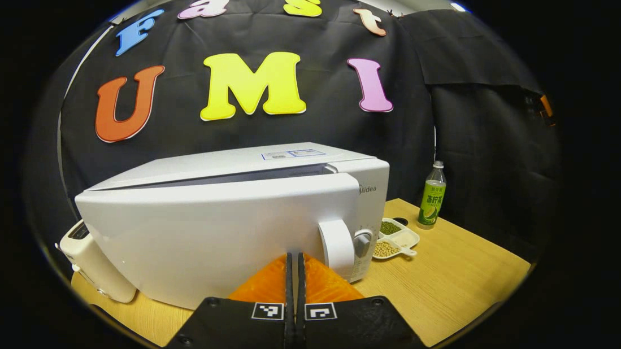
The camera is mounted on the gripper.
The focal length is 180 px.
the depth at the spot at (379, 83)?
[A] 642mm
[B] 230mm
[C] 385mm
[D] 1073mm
A
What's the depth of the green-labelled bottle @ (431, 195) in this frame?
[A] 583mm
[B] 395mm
B
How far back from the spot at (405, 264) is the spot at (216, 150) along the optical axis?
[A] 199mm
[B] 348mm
A
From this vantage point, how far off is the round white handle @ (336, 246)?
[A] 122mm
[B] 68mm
A
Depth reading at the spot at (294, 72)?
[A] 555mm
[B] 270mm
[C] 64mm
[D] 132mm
A
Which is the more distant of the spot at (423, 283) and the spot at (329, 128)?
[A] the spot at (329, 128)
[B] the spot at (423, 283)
A
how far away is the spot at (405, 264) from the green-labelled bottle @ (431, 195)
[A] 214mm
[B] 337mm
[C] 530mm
A
